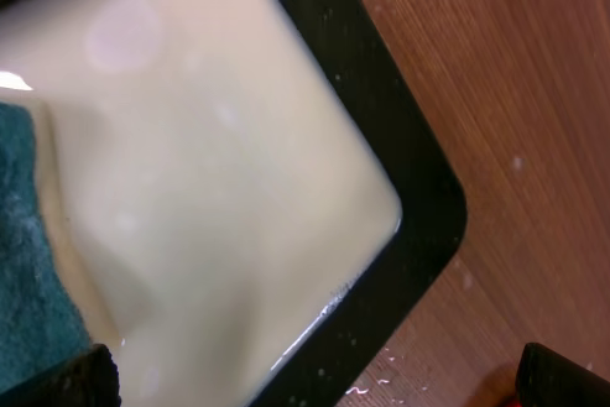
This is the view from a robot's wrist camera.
In order to align with the sponge, should the arm translate left or right?
Left.
find the forward offset of the sponge from the fingertips along the approach axis
26 mm.
